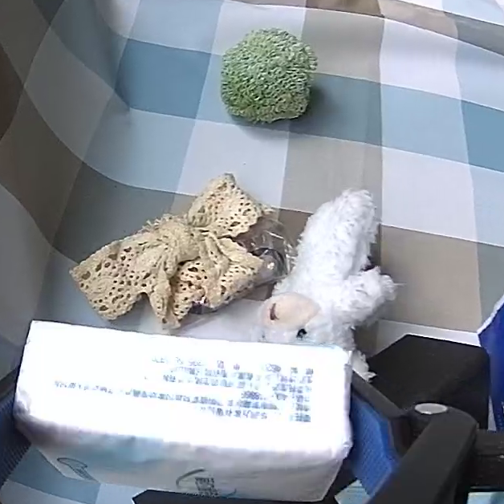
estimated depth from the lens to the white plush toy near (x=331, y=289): 259 mm
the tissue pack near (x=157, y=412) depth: 113 mm
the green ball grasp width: 54 mm
